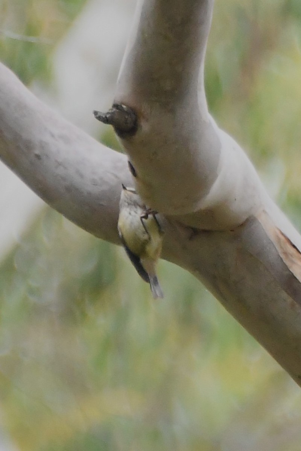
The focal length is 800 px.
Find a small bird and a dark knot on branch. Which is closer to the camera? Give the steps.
Small bird: pixel (140, 236), depth ~ 66.9 cm
Dark knot on branch: pixel (119, 119), depth ~ 51.5 cm
Compare the depths: 51.5 < 66.9
Closer to the camera: dark knot on branch
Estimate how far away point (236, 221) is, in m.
0.681
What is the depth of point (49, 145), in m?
0.757
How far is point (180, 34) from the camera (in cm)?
48.3
